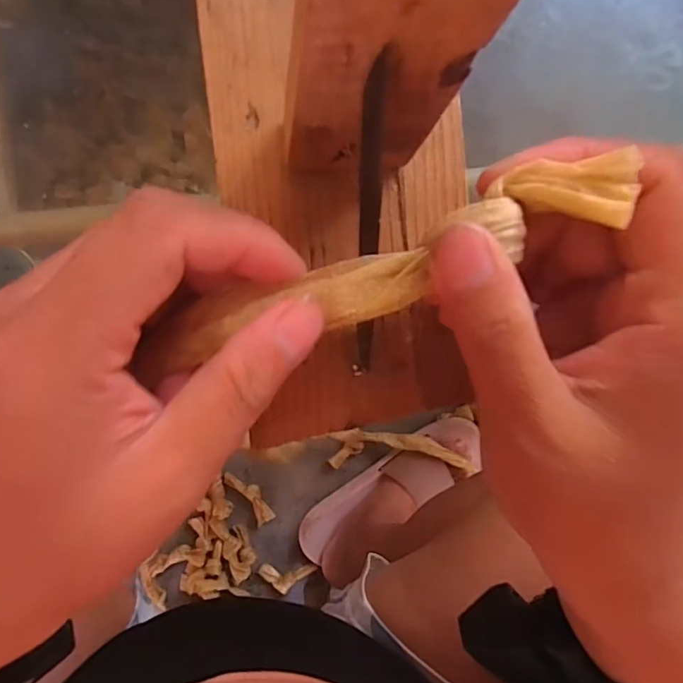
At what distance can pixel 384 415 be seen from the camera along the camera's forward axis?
189 mm

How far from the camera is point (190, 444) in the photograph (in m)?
0.124

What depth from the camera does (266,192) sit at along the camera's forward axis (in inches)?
7.24

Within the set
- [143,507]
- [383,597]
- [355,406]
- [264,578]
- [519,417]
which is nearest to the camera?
[143,507]

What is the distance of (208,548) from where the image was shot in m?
0.619

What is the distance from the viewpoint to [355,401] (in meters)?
0.187

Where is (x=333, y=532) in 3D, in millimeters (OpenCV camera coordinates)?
(-15, 239, 631)

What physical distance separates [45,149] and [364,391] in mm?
618

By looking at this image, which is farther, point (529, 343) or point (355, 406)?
point (355, 406)

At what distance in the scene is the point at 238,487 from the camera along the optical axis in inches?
24.87

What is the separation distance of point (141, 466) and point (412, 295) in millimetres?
87

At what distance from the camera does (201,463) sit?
0.125m

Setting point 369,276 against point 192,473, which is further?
point 369,276

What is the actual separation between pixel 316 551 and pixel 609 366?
0.557 metres

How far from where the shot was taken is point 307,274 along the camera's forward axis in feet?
0.467

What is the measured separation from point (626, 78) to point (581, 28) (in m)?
0.028

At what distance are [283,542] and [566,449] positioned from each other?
576mm

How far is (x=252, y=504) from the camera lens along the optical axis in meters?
0.634

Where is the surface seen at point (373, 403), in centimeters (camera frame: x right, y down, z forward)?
(1.0, 2.3, 18.9)

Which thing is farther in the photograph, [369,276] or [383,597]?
[383,597]

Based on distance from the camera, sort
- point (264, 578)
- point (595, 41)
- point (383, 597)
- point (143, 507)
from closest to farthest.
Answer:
point (143, 507) < point (595, 41) < point (383, 597) < point (264, 578)

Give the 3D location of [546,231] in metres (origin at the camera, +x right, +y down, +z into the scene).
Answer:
(0.058, -0.031, 0.162)
